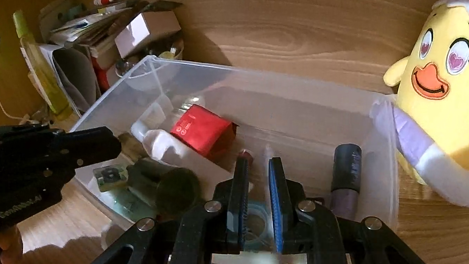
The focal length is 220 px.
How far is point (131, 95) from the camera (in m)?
0.213
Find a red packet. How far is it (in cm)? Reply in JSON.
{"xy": [204, 130], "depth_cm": 20.2}
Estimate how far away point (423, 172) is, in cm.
11.2
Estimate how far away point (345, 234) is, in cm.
6.7
